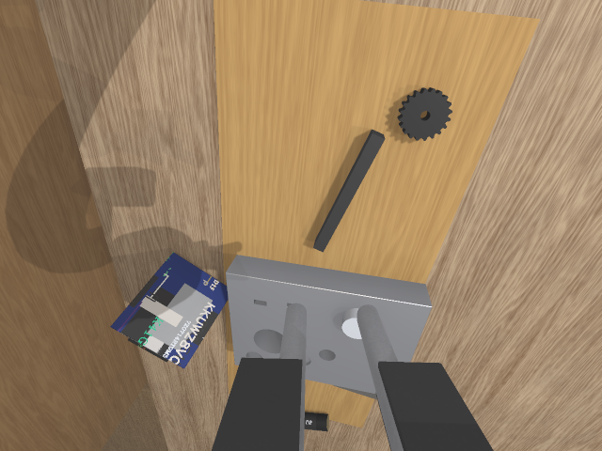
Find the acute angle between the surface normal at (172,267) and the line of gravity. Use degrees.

64

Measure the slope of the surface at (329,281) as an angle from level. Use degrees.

90

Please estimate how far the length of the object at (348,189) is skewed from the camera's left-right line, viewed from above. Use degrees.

69

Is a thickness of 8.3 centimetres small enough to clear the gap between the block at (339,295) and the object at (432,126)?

yes

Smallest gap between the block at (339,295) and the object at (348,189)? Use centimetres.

3.0

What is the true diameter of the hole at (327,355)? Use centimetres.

1.8

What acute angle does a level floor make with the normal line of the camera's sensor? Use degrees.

59

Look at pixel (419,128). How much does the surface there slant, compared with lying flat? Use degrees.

0

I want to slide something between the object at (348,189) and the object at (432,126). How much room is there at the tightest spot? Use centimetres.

1.2

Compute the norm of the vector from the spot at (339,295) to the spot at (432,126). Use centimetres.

15.8

